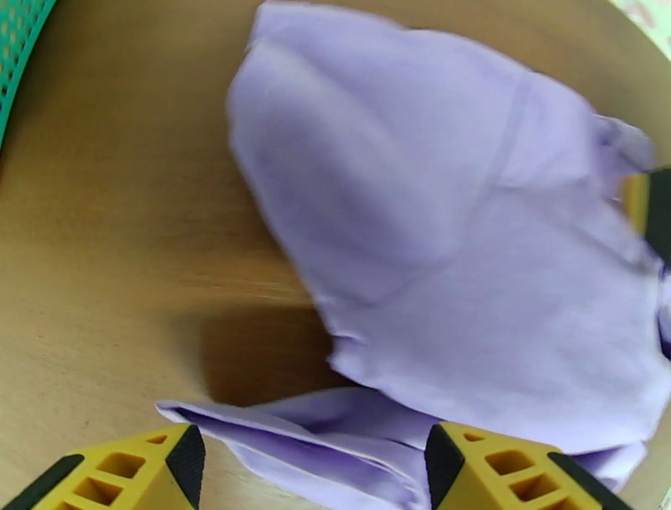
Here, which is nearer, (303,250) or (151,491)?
(151,491)

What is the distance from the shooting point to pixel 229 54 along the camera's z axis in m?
0.145

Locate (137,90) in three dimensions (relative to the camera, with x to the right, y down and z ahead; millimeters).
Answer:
(-94, -88, 143)

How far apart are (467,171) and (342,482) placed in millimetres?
153

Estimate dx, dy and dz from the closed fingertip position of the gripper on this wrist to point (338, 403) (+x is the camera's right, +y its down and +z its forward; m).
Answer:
(0.005, 0.014, 0.061)

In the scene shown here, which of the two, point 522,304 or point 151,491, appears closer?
point 151,491

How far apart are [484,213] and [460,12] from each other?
123mm

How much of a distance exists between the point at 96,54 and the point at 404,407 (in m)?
0.246

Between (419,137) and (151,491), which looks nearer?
(151,491)

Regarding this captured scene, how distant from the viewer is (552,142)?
14.8 centimetres

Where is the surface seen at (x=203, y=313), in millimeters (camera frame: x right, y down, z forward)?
(-54, 22, 154)

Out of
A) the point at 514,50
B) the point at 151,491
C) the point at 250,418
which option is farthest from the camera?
the point at 514,50

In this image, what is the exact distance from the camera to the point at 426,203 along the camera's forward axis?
0.147 m

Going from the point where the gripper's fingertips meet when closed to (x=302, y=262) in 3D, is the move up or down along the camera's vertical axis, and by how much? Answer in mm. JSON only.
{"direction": "up", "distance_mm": 49}

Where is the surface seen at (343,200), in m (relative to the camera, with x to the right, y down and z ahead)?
(0.009, -0.026, 0.144)

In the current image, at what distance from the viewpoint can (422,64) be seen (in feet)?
0.474

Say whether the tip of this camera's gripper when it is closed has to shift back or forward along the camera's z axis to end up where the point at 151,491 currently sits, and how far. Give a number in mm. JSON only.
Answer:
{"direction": "back", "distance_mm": 36}

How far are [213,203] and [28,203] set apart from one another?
11.8 cm

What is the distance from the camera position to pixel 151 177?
0.483ft

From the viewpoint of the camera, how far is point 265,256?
0.154 m

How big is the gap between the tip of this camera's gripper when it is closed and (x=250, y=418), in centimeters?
5.6

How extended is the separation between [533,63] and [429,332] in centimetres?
17.4

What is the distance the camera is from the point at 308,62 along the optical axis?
0.143 metres

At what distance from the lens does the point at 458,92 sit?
146mm

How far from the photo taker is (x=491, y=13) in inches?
6.01

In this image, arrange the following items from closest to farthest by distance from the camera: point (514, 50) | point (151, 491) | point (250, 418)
point (151, 491)
point (250, 418)
point (514, 50)

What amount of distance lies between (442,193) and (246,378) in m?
0.123
